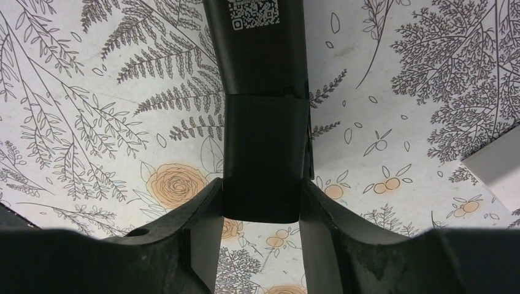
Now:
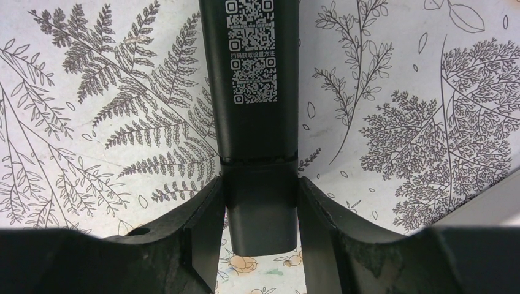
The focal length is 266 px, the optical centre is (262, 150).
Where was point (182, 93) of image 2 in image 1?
[191, 12]
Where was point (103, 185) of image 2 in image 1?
[121, 124]
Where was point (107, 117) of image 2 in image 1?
[115, 48]
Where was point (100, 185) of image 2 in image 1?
[118, 125]
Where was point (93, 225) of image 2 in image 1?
[116, 168]
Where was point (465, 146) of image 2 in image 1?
[519, 57]
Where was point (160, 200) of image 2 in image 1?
[178, 138]
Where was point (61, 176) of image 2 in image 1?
[79, 116]
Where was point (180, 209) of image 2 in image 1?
on the gripper
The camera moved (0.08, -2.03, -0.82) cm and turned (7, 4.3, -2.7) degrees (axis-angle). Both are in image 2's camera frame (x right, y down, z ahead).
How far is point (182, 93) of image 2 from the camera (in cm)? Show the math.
In image 1: (191, 12)
Lens distortion: small
Without the rotation = (191, 12) rotated by (-7, -4.3, 2.7) degrees = (179, 45)
Shift in y = 45 - 93 = -48 px
Pixels from centre = 45 - 150 = -105 px
Depth = (focal length × move down - pixels from centre × move ahead) / shift = (266 × (-2.03) - (-105) × (-0.82)) / (-48) = (-539.98 - 86.1) / (-48) = -626.08 / (-48) = 13.0 cm
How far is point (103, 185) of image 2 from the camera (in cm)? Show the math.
In image 1: (121, 124)
Lens distortion: small
Without the rotation = (121, 124) rotated by (-7, -4.3, 2.7) degrees = (96, 149)
Shift in y = 149 - 185 = -36 px
Pixels from centre = 149 - 150 = -1 px
Depth = (focal length × move down - pixels from centre × move ahead) / shift = (266 × (-2.03) - (-1) × (-0.82)) / (-36) = (-539.98 - 0.82) / (-36) = -540.8 / (-36) = 15.0 cm
